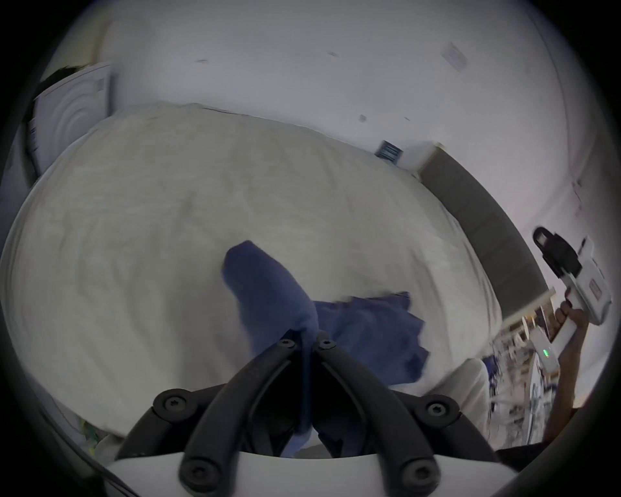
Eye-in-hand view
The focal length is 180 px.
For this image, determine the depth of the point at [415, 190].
35.3 inches
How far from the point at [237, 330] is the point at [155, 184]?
13.5 inches
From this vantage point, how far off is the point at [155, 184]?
11.1 inches
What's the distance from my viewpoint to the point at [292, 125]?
33.2 inches
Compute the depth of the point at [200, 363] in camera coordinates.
6.7 inches
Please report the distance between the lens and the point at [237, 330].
8.4 inches
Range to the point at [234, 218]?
12.4 inches
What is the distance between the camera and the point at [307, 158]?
23.0 inches
